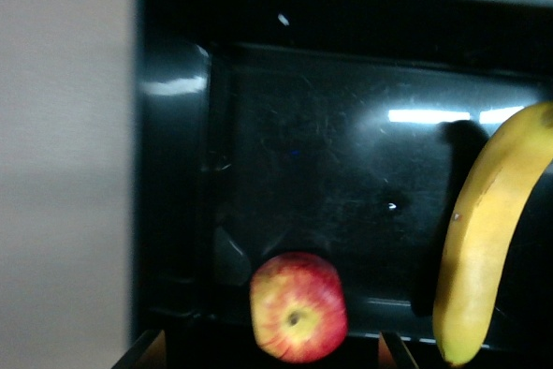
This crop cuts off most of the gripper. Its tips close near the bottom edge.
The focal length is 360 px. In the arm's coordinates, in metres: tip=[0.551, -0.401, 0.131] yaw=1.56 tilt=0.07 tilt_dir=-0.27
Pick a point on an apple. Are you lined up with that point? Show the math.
Apple: at (298, 306)
Going straight down, the gripper lands at: (280, 298)
Gap right in the picture ≈ 0.011 m
Gap up in the picture ≈ -0.005 m
Picture right, in the arm's axes = (cos(yaw), sin(yaw)) = (cos(1.56), sin(1.56)) = (0.011, 1.000)
Picture up, in the arm's axes = (-sin(yaw), cos(yaw)) = (-1.000, 0.011)
Move = gap right × picture right + gap up × picture up = 0.011 × (0.011, 1.000) + (-0.005) × (-1.000, 0.011) = (0.005, 0.011) m
Goal = tip + move = (0.551, -0.401) + (0.005, 0.011) = (0.556, -0.390) m
Distance to move = √(0.005² + 0.011²) = 0.012 m
Lined up (within 0.02 m)? 0.012 < 0.02, so yes
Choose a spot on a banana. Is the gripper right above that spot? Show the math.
Banana: at (488, 239)
Going straight down, the gripper lands at: (280, 298)
Gap right in the picture ≈ 0.142 m
Gap up in the picture ≈ 0.029 m
Picture right, in the arm's axes = (cos(yaw), sin(yaw)) = (cos(1.56), sin(1.56)) = (0.011, 1.000)
Picture up, in the arm's axes = (-sin(yaw), cos(yaw)) = (-1.000, 0.011)
Move = gap right × picture right + gap up × picture up = 0.142 × (0.011, 1.000) + 0.029 × (-1.000, 0.011) = (-0.027, 0.142) m
Goal = tip + move = (0.551, -0.401) + (-0.027, 0.142) = (0.524, -0.259) m
Distance to move = √((-0.027)² + 0.142²) = 0.145 m
Lined up (within 0.02 m)? 0.145 ≥ 0.02, so no
